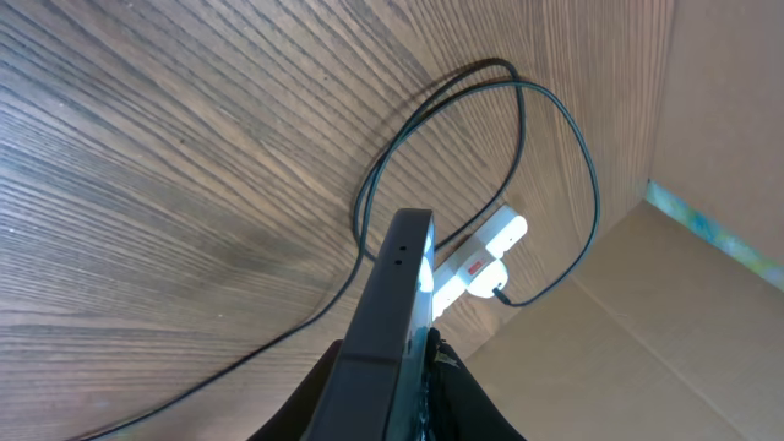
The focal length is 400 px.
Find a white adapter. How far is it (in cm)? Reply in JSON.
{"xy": [472, 271], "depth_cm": 45.1}
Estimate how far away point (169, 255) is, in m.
0.267
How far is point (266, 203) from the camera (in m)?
0.284
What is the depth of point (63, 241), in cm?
22.2
